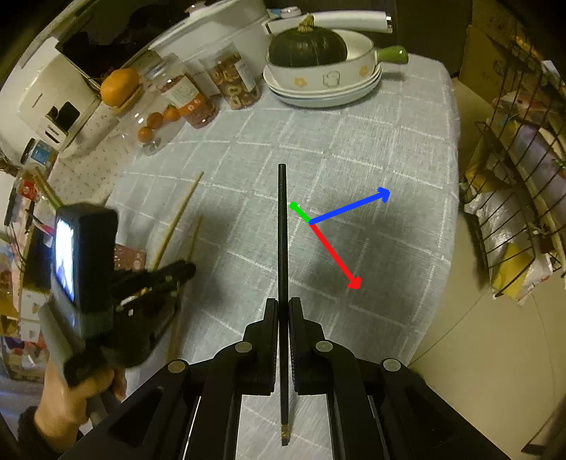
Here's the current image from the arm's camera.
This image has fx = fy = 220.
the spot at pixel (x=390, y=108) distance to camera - 21.5 cm
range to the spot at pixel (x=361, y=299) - 17.9 cm
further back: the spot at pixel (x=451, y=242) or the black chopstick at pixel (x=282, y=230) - The spot at pixel (x=451, y=242)
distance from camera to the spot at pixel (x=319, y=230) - 20.7 cm
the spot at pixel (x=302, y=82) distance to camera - 20.1 cm
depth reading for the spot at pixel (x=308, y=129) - 24.3 cm
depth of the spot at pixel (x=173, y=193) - 28.7 cm
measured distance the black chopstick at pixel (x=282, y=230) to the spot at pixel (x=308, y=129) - 18.3 cm
